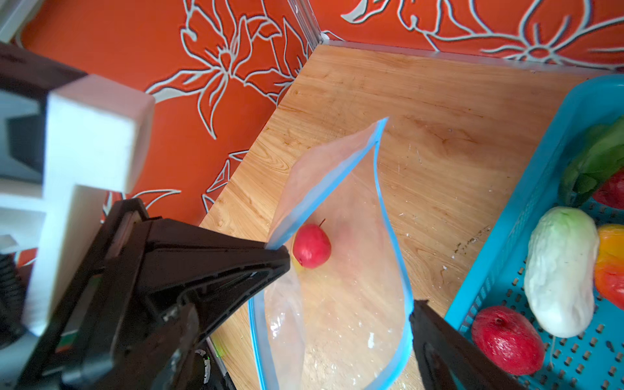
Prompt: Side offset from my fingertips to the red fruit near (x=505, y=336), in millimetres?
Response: Right 211 millimetres

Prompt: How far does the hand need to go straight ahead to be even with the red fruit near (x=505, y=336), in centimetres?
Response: About 7.4 centimetres

